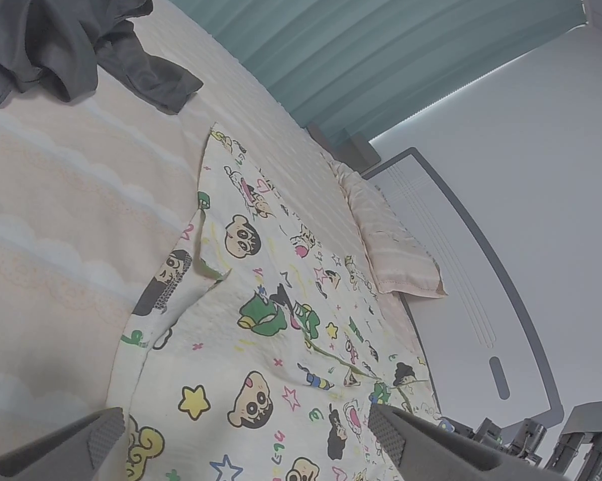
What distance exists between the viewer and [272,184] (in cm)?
43.9

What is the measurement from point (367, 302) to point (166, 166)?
0.465 metres

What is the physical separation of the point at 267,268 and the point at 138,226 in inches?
5.70

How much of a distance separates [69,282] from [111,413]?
0.076m

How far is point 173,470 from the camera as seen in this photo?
0.088 m

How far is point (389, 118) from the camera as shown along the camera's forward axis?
1.728 metres

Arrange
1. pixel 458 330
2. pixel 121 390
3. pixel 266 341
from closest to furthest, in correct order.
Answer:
1. pixel 121 390
2. pixel 266 341
3. pixel 458 330

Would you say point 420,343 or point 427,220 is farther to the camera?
point 427,220

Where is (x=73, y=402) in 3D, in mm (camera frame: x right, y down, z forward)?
(-99, 70, 72)

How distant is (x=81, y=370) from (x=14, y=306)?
0.045 meters

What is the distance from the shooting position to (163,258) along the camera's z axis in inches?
6.46

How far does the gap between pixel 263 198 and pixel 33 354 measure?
324mm

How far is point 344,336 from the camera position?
1.240 ft

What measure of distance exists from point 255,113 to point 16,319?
0.668m

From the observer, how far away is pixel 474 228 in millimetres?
1115

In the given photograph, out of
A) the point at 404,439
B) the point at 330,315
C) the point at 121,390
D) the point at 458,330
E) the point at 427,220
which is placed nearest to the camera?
the point at 404,439

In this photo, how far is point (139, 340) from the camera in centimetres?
11.9

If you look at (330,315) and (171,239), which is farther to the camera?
(330,315)

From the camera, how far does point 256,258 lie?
267 mm

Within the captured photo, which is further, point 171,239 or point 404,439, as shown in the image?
point 171,239

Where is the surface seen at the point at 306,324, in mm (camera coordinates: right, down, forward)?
(8, 96, 295)

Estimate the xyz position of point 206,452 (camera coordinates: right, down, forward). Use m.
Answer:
(-0.050, 0.121, 0.112)

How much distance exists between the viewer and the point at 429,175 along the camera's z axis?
138.2cm
